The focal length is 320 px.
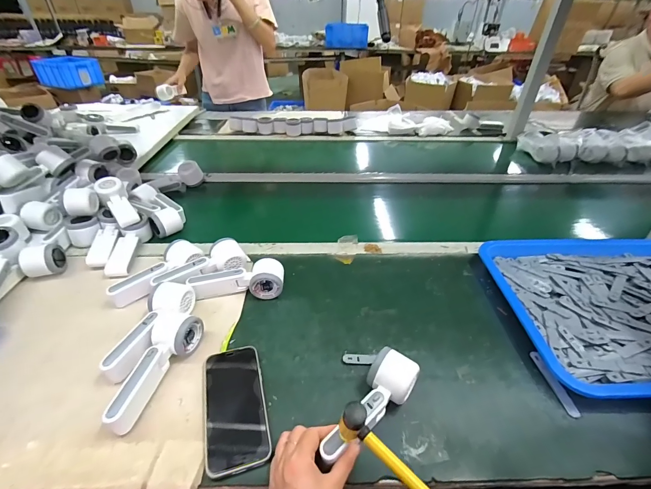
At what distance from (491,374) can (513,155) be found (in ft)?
3.47

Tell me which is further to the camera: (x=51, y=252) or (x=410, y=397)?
(x=51, y=252)

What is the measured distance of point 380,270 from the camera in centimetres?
65.1

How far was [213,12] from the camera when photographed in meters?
1.43

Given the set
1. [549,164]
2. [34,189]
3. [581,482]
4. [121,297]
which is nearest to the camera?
[581,482]

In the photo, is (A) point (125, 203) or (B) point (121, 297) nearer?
(B) point (121, 297)

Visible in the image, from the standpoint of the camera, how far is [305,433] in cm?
37.3

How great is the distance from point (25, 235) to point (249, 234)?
1.37 metres

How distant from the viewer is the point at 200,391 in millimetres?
452

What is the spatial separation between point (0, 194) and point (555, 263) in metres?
1.14

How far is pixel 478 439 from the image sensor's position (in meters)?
0.41

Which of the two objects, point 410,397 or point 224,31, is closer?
point 410,397

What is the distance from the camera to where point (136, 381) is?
0.42 metres

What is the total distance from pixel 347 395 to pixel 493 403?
0.20 meters

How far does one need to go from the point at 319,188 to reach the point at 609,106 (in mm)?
1562

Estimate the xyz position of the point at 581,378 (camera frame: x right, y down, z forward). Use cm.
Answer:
(35.9, 18.8, 45.2)

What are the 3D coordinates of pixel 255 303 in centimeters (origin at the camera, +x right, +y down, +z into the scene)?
(-12.7, 10.7, 58.2)

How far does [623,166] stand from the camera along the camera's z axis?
44.06 inches

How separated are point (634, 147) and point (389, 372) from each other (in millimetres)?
1277

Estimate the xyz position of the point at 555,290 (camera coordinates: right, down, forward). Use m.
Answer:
(0.413, 0.082, 0.579)

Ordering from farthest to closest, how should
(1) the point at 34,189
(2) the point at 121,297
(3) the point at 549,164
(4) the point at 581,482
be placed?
1. (3) the point at 549,164
2. (1) the point at 34,189
3. (2) the point at 121,297
4. (4) the point at 581,482

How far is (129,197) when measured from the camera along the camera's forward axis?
2.642ft

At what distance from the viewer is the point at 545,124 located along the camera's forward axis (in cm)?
141.9
